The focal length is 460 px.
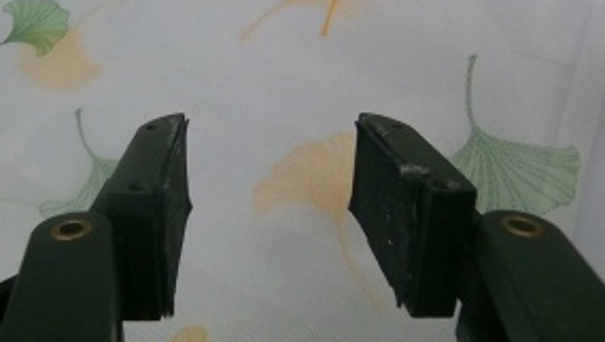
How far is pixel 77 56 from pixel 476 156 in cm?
17.1

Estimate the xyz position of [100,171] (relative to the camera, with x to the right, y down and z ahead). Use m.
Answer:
(-0.077, 0.000, 0.169)

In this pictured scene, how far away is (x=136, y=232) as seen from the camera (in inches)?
2.91

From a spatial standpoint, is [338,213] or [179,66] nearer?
[338,213]

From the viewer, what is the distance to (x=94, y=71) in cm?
19.3

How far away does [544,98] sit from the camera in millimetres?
168

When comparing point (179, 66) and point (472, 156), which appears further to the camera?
point (179, 66)

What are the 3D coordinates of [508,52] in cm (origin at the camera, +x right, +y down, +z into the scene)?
(7.6, -4.5, 17.9)

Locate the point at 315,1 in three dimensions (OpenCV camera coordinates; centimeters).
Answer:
(0.5, -7.5, 20.1)

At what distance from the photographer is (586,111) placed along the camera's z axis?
0.538 ft

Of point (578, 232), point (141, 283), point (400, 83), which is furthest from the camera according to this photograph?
point (400, 83)

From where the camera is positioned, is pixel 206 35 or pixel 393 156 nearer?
pixel 393 156

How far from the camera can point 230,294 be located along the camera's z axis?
5.73 inches

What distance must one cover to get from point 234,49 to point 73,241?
5.56 inches

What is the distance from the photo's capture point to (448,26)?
186mm

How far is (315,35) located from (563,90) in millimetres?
92

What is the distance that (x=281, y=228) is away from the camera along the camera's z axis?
0.155m

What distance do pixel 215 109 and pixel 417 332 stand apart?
0.344 ft

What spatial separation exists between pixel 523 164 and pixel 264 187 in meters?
0.084

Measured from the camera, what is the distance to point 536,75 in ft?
0.566

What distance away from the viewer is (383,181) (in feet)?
0.282

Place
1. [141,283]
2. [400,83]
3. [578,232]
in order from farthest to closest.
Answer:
[400,83] > [578,232] > [141,283]
